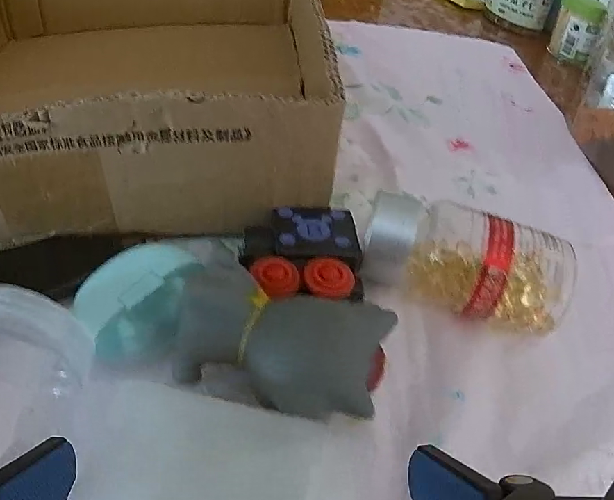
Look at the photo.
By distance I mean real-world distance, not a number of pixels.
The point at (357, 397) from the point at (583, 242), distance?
The vector from the point at (357, 397) to the point at (583, 242) has a length of 20 cm.
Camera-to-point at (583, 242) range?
In camera coordinates, the point at (583, 242) has a depth of 28 cm.
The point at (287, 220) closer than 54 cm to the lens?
yes
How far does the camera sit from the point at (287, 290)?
Along the camera's viewing axis, the point at (287, 290) is 19 cm out.
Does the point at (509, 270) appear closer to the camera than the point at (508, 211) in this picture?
yes
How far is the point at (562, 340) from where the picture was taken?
The distance from the camera to the point at (562, 340) comes out to 23 cm.
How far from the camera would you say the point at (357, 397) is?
The point at (357, 397) is at a depth of 16 cm.
